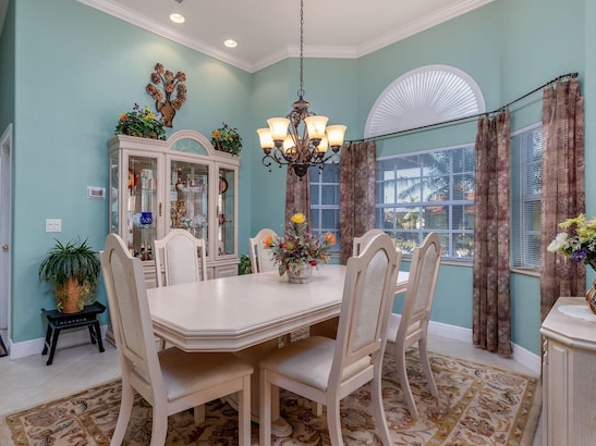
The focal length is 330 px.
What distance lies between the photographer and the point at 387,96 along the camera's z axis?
412 centimetres

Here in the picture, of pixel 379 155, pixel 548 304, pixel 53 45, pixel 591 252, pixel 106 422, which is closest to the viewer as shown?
pixel 591 252

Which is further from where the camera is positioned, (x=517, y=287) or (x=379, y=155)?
(x=379, y=155)

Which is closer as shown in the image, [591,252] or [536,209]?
[591,252]

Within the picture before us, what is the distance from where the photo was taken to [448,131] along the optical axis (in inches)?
143

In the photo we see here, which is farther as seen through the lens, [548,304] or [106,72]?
[106,72]

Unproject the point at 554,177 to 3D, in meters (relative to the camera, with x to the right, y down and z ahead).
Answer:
(1.85, -0.33, 2.49)

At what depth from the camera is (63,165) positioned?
3.05m

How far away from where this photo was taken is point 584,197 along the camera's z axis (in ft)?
7.56

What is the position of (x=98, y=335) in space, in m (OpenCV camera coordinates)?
(-1.87, 1.05, 2.96)

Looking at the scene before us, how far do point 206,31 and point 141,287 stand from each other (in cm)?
371

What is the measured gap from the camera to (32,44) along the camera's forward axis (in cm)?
284

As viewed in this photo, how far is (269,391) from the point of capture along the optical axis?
67.4 inches

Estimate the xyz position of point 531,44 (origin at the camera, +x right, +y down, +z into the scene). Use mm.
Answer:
(1969, -1521, 2887)

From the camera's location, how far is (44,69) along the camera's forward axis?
2.92 meters

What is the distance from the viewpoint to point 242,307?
66.1 inches

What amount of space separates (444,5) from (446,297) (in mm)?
3110

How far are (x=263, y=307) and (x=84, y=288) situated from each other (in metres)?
2.22

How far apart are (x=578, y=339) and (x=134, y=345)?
1.79 meters

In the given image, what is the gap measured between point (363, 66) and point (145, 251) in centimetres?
353

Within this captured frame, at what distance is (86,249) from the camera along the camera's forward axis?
3000mm

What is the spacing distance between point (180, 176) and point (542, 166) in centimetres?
343

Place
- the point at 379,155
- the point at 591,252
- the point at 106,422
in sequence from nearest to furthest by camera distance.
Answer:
the point at 591,252 < the point at 106,422 < the point at 379,155
